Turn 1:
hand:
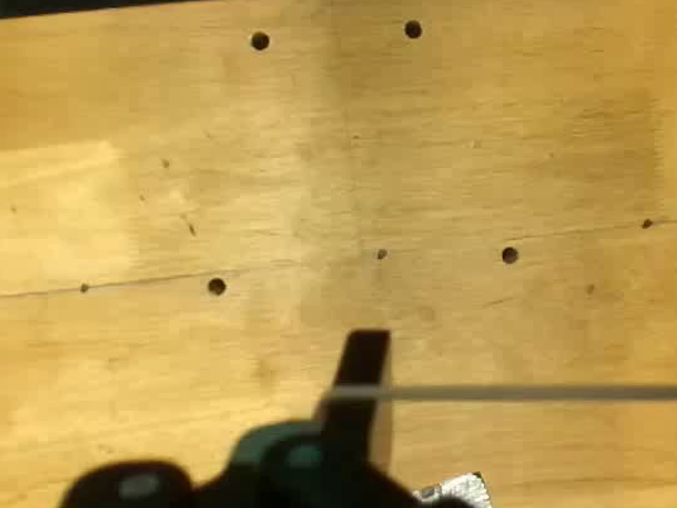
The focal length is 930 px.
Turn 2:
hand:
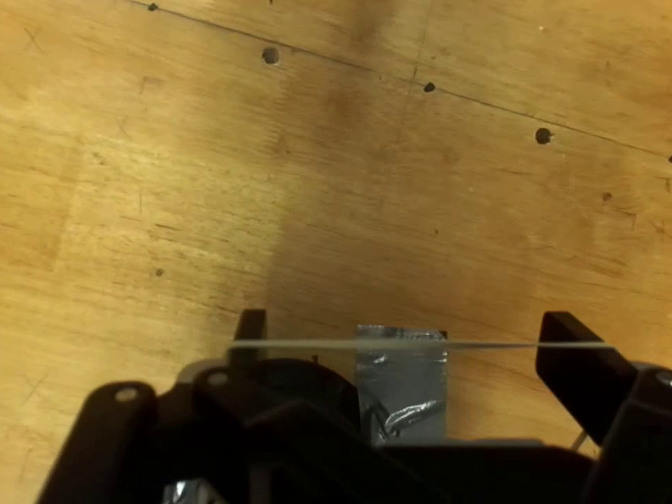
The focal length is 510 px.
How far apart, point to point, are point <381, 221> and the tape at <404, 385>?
I'd say 8.7 centimetres.
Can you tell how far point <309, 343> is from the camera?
Maybe 26.5 centimetres.
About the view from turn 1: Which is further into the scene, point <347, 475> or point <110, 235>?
My answer is point <110, 235>.
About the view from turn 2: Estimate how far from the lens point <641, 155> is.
That's 30.0 centimetres.
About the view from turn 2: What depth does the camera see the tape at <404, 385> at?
Around 27.2 centimetres.
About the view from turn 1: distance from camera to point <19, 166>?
About 50.5 centimetres from the camera.
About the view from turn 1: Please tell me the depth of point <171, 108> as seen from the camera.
I'd say 49.6 centimetres.
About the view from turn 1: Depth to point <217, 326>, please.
51.3 centimetres, roughly.
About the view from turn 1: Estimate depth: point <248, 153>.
The depth is 49.7 centimetres.
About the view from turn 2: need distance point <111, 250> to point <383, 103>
About 16.5 centimetres.
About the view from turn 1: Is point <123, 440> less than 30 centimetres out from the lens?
no
